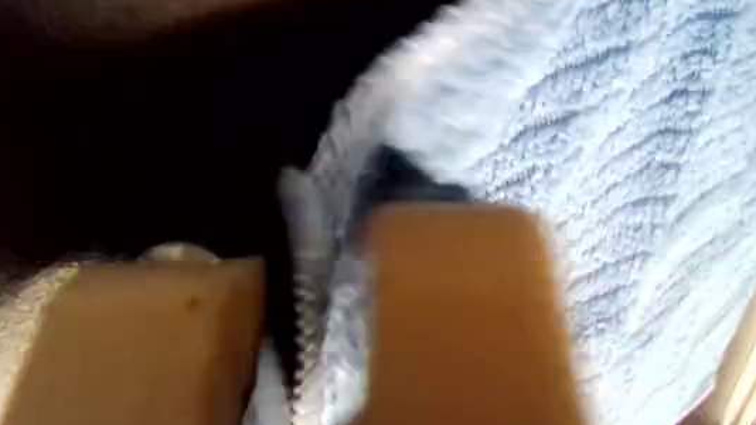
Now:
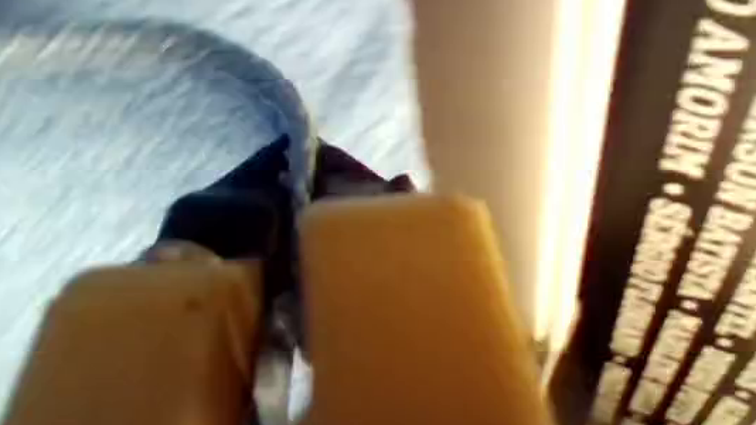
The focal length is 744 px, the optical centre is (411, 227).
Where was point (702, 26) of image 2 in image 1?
out of view
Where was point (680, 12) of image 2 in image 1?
out of view
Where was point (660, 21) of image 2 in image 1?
out of view
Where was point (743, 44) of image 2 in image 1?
out of view
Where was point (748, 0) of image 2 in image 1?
out of view
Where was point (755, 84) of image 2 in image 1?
out of view
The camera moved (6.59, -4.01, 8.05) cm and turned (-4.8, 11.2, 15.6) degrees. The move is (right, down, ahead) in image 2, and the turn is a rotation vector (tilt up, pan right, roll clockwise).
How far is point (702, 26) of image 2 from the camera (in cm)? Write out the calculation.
In image 1: out of view, so can't triangulate
Estimated depth ~ 42.8 cm
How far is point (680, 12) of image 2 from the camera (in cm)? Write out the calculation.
In image 1: out of view, so can't triangulate
Estimated depth ~ 42.6 cm
